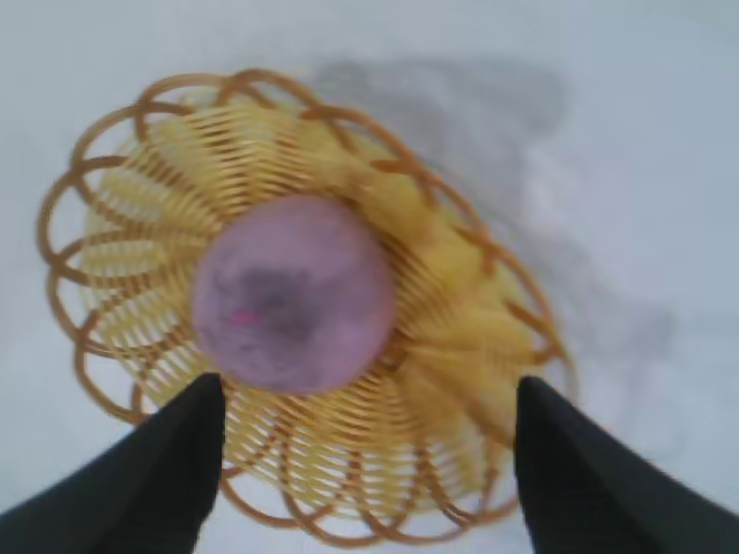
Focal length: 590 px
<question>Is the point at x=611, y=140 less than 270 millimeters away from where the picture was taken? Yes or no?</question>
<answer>yes</answer>
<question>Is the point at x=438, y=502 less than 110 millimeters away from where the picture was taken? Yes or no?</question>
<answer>no</answer>
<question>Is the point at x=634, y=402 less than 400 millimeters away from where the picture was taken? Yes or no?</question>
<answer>yes</answer>
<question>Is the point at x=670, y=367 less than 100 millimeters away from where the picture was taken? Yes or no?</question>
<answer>no</answer>
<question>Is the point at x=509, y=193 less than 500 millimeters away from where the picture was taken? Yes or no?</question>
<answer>yes</answer>
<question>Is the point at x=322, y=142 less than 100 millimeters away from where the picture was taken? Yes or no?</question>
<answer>no</answer>
